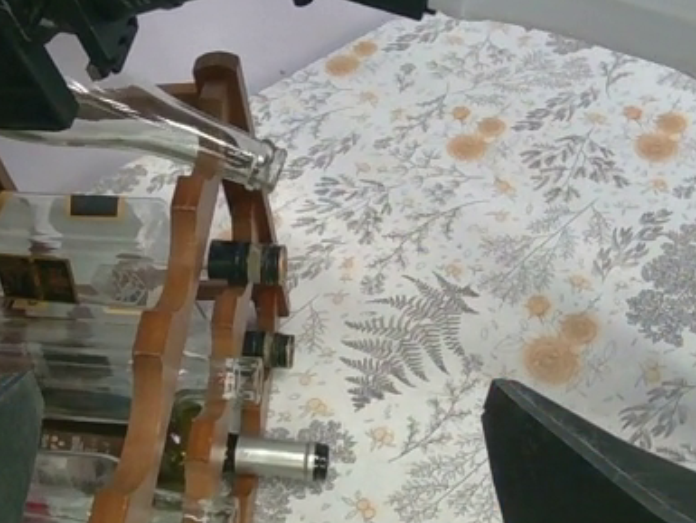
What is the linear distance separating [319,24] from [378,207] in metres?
0.273

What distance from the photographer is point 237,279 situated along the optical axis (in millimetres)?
544

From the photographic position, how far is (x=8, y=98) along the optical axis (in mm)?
393

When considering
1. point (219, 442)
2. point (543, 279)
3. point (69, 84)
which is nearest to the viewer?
point (69, 84)

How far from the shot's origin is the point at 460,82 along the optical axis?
893mm

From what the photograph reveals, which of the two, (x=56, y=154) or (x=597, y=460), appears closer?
(x=597, y=460)

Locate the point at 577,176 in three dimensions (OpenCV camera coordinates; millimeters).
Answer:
(221, -82, 784)

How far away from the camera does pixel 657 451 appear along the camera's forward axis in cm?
59.5

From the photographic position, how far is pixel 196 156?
0.463 metres

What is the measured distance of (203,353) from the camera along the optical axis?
0.503 metres

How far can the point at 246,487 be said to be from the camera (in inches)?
22.48

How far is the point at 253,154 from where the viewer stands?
46.6 centimetres

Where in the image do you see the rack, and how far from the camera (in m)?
(167,395), 0.378 m

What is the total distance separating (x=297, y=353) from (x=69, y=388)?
0.201 metres

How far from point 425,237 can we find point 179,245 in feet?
1.181

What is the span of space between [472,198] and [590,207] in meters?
0.108

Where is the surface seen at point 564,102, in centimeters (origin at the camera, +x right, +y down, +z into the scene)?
(22.8, -16.8, 85.7)

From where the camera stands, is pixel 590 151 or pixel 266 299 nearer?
pixel 266 299
